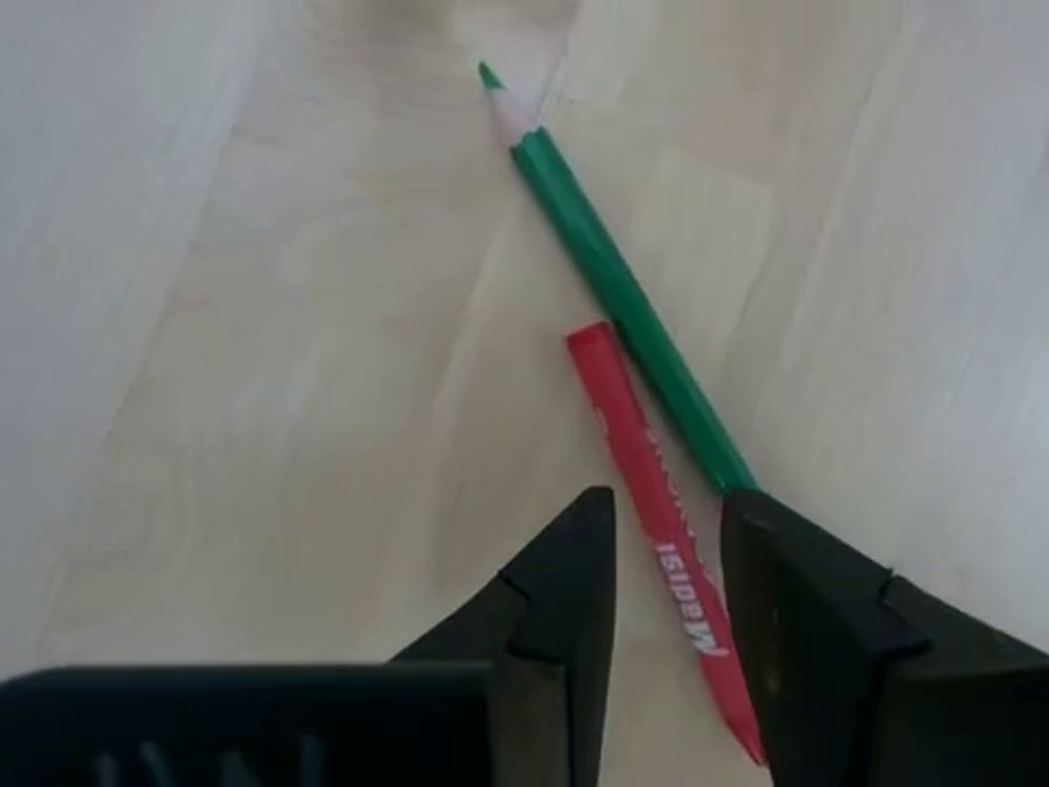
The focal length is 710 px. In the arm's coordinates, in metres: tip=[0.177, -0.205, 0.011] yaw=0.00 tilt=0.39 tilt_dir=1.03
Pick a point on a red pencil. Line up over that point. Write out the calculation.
Red pencil: at (595, 348)
Going straight down, the gripper lands at: (633, 505)
Gap right in the image ≈ -0.007 m
Gap up in the image ≈ 0.028 m
Image right, in the arm's axes = (cos(yaw), sin(yaw)) = (cos(0.00), sin(0.00)) = (1.000, 0.000)
Image up, in the arm's axes = (-sin(yaw), cos(yaw)) = (0.000, 1.000)
Move = gap right * image right + gap up * image up = -0.007 * (1.000, 0.000) + 0.028 * (0.000, 1.000) = (-0.007, 0.028) m
New position = tip + move = (0.177, -0.205) + (-0.007, 0.028) = (0.170, -0.177) m
Length of the move = sqrt((-0.007)^2 + 0.028^2) = 0.029 m
Lined up before the move (within 0.02 m)? 0.029 >= 0.02, so no
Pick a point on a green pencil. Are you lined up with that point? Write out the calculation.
Green pencil: at (540, 165)
Going straight down, the gripper lands at: (633, 505)
Gap right in the image ≈ -0.017 m
Gap up in the image ≈ 0.060 m
Image right, in the arm's axes = (cos(yaw), sin(yaw)) = (cos(0.00), sin(0.00)) = (1.000, 0.000)
Image up, in the arm's axes = (-sin(yaw), cos(yaw)) = (0.000, 1.000)
Move = gap right * image right + gap up * image up = -0.017 * (1.000, 0.000) + 0.060 * (0.000, 1.000) = (-0.017, 0.060) m
New position = tip + move = (0.177, -0.205) + (-0.017, 0.060) = (0.160, -0.145) m
Length of the move = sqrt((-0.017)^2 + 0.060^2) = 0.062 m
Lined up (within 0.02 m)? 0.062 >= 0.02, so no
